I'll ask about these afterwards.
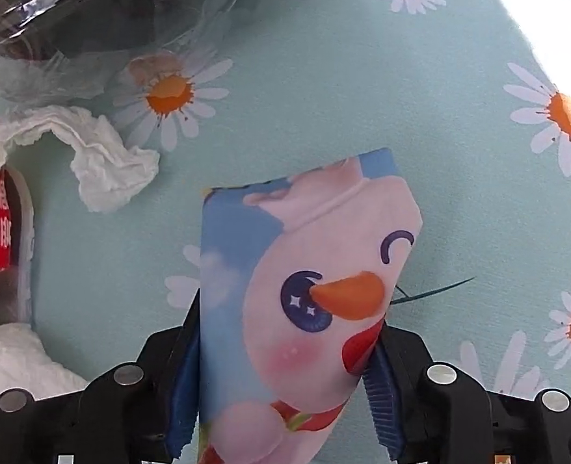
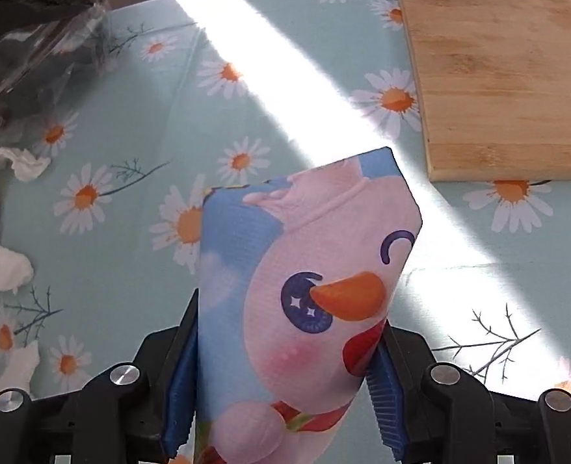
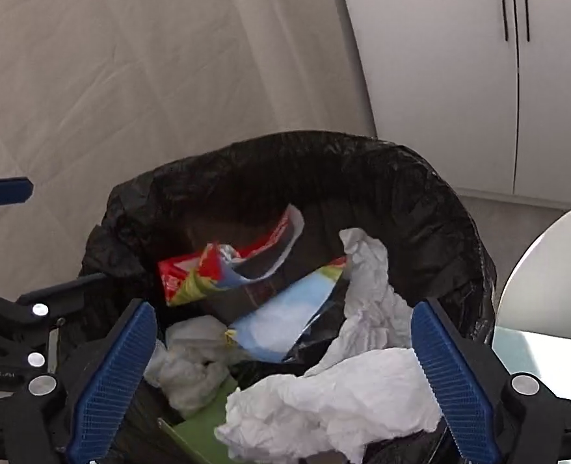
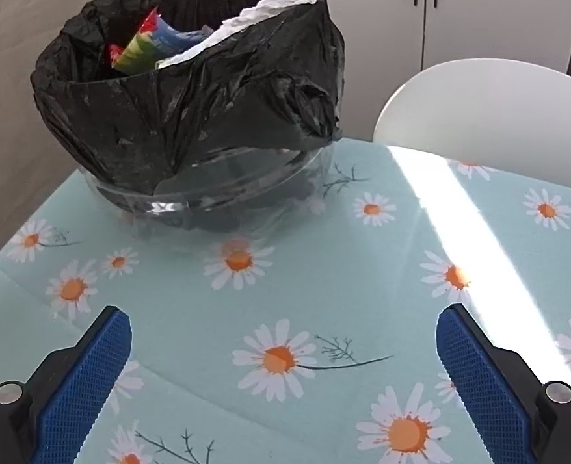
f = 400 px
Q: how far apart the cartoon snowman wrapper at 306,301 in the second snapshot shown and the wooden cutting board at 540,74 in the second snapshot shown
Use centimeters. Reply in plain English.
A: approx 25.6 centimetres
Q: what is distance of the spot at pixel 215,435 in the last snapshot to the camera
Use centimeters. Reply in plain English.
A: 24.2 centimetres or so.
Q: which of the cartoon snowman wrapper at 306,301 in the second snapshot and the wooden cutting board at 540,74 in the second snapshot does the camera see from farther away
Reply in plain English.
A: My answer is the wooden cutting board.
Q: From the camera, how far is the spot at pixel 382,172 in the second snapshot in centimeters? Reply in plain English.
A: Around 10.0 centimetres.
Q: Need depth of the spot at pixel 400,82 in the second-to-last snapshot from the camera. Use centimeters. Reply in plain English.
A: I'd say 117.1 centimetres.
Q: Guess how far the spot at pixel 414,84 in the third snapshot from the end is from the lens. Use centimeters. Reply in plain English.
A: About 26.4 centimetres from the camera.
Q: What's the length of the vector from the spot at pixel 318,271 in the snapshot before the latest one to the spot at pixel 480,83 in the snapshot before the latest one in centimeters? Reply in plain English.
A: My estimate is 106.1 centimetres.
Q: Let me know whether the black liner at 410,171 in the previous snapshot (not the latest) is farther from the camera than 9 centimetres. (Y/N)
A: Y.
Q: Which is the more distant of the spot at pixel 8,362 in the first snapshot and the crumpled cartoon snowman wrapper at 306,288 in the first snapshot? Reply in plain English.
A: The spot at pixel 8,362 in the first snapshot is deeper.
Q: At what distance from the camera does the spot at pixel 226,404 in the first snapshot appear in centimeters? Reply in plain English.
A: Approximately 9.0 centimetres.
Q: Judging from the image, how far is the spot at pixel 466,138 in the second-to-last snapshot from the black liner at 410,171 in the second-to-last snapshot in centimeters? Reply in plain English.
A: About 113.7 centimetres, straight-line.
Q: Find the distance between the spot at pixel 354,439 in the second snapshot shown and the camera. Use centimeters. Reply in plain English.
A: Maybe 18.7 centimetres.
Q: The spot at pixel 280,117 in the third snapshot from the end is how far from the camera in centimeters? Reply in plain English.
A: It's about 27.6 centimetres away.
